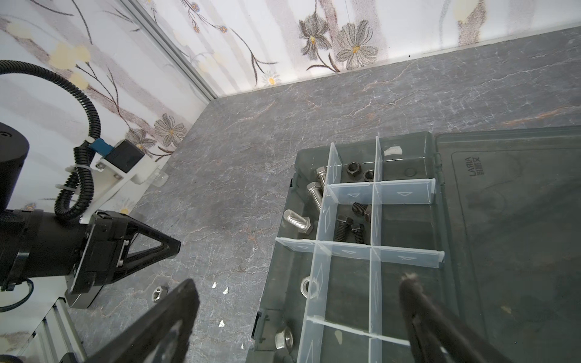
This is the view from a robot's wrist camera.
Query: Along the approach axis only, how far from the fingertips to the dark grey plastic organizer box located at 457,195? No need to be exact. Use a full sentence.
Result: In the pointing direction, the distance still to close between the jaws and the dark grey plastic organizer box located at 457,195 is 15 centimetres.
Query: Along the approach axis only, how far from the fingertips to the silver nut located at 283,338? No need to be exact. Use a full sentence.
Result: In the pointing direction, the distance still to close between the jaws and the silver nut located at 283,338 is 7 centimetres.
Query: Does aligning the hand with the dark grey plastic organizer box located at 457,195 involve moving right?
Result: yes
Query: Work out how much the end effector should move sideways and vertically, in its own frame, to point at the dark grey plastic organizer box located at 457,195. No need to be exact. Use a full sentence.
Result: Aligning the claw with the dark grey plastic organizer box located at 457,195 in the gripper's frame takes 20 centimetres to the right and 4 centimetres down.
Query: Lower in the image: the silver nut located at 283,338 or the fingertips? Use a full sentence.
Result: In the image, the silver nut located at 283,338 appears lower than the fingertips.
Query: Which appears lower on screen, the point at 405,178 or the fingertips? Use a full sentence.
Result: In the shot, the fingertips appear lower than the point at 405,178.
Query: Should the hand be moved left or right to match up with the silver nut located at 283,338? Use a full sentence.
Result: Measured against the claw, the silver nut located at 283,338 lies left.
